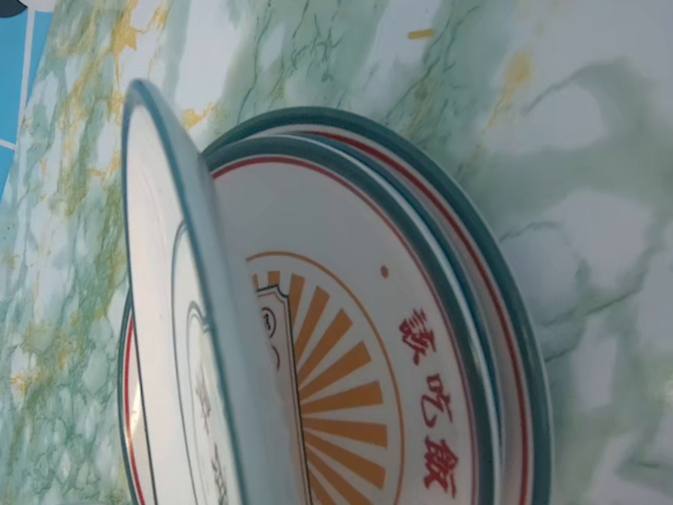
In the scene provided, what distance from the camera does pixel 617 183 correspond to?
0.464 feet

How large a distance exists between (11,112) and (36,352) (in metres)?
0.208

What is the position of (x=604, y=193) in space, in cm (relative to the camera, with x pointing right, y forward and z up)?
(7.0, 14.3, 1.4)

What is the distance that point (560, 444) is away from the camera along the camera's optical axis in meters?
0.144

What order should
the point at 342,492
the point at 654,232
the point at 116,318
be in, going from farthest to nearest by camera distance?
the point at 116,318 > the point at 342,492 > the point at 654,232

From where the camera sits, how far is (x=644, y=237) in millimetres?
137

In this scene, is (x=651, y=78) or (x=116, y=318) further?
(x=116, y=318)

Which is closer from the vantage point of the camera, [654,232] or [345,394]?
[654,232]

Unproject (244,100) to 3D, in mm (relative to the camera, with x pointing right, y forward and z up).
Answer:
(-42, 234, 64)

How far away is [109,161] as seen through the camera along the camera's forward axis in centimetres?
31.0

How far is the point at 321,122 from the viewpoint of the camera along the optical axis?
0.549ft

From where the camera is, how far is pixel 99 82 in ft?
1.056

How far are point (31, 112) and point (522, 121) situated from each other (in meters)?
0.385

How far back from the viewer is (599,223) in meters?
0.143

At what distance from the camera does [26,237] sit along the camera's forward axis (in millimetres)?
393

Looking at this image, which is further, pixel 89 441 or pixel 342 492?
pixel 89 441

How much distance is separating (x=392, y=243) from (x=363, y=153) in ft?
0.093

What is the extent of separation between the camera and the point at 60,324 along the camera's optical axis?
34.9 centimetres

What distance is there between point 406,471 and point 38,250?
349mm

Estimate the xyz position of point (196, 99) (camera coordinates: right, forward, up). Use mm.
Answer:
(-70, 256, 71)

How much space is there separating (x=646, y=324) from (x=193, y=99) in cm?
21.5

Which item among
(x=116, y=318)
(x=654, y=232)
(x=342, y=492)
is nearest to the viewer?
(x=654, y=232)

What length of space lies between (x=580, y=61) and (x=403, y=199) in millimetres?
60
